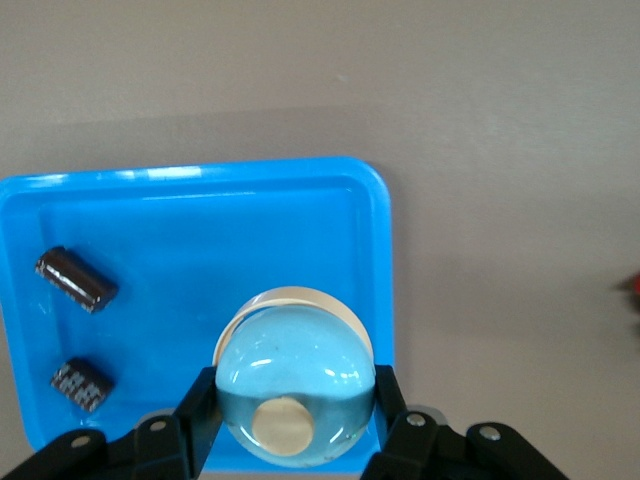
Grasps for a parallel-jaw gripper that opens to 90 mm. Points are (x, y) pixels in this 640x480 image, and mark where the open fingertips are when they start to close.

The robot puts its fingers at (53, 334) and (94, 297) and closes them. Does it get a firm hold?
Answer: No

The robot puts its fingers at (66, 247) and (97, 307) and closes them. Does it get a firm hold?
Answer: No

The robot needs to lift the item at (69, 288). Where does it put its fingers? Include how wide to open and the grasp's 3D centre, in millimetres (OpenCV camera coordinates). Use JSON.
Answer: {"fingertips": [[66, 302], [98, 252]], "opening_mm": 60, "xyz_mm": [-215, 32, 343]}

